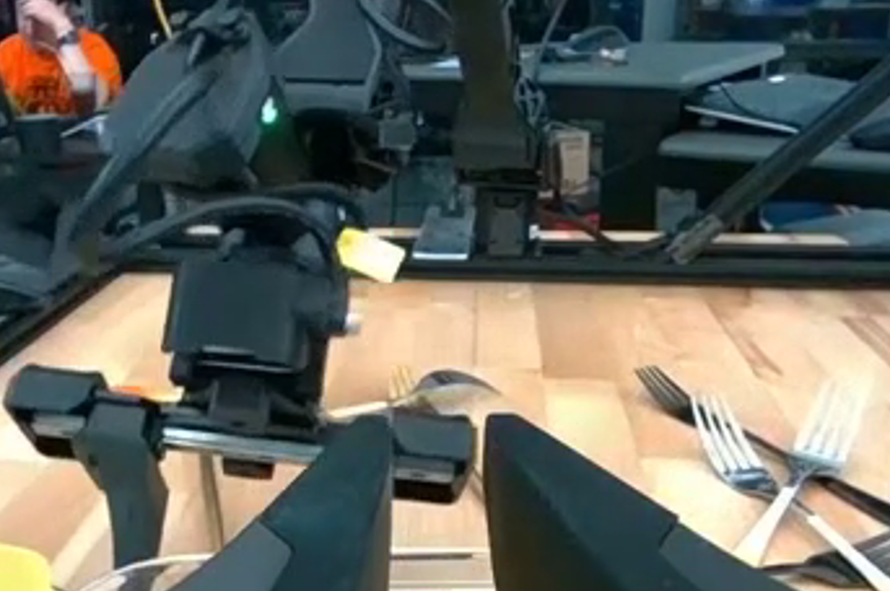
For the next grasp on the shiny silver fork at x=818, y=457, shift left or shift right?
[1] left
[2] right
2
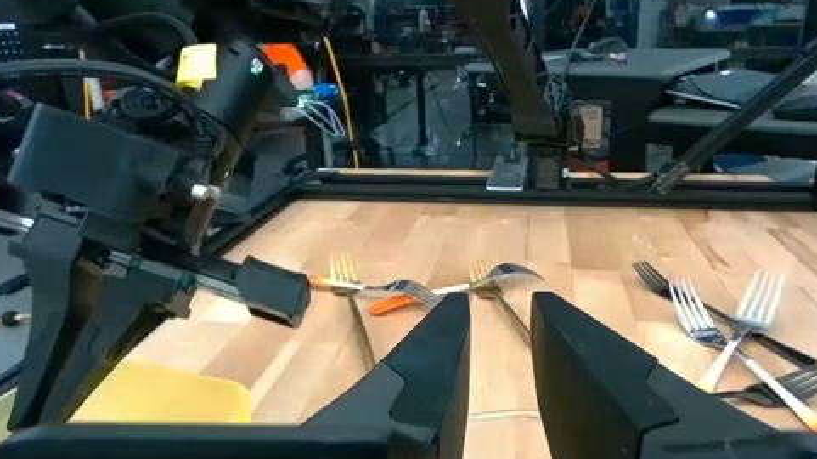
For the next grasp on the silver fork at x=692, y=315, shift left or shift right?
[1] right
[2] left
1
